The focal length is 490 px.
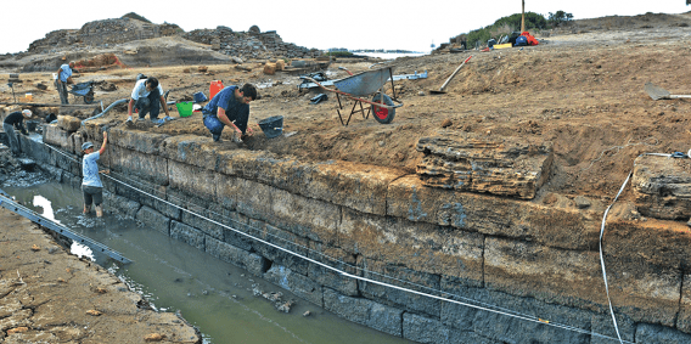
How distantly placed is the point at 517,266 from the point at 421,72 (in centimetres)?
613

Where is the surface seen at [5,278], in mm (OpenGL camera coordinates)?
(-3405, -1071, -4752)

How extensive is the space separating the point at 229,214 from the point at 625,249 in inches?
190

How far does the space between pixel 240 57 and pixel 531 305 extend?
25127 mm

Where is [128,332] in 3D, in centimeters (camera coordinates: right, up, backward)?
(-184, -136, -404)

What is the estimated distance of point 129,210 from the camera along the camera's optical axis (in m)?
8.47

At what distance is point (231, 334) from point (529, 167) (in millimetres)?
3391

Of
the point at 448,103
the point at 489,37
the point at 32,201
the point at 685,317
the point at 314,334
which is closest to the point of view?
the point at 685,317

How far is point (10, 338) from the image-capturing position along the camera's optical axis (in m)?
3.80

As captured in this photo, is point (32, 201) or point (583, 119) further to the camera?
point (32, 201)

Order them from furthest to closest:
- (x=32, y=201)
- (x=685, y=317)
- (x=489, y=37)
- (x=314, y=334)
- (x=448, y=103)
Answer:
1. (x=489, y=37)
2. (x=32, y=201)
3. (x=448, y=103)
4. (x=314, y=334)
5. (x=685, y=317)

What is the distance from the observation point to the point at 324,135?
646cm

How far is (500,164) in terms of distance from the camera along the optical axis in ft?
14.2

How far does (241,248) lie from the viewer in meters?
6.56

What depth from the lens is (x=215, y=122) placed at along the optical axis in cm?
708

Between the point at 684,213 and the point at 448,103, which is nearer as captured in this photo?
the point at 684,213

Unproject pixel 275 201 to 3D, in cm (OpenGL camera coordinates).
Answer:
(-87, -36, -601)

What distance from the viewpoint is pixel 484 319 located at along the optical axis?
4.51m

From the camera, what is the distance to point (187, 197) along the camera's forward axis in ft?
24.4

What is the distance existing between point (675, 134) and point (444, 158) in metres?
2.22

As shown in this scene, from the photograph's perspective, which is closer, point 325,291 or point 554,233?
point 554,233

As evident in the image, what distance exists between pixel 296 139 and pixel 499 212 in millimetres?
3218

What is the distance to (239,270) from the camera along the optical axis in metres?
6.52
